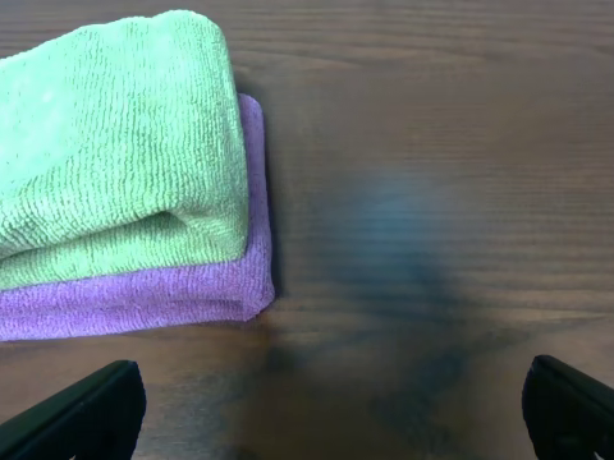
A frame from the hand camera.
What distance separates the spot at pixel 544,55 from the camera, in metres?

0.28 metres

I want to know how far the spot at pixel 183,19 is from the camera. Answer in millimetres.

187 millimetres

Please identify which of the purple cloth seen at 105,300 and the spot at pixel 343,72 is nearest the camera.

the purple cloth seen at 105,300

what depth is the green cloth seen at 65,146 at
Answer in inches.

6 inches

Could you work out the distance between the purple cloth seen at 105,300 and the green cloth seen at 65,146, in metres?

0.06 metres

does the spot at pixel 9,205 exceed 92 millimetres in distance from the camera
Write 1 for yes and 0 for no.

1

